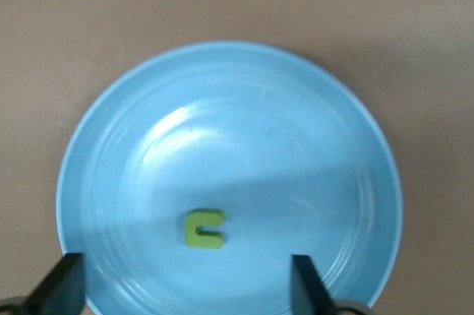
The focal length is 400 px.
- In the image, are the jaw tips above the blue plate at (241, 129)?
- no
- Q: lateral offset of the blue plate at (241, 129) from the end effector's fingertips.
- right 28 mm
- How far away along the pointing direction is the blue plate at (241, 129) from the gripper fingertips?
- about 83 mm
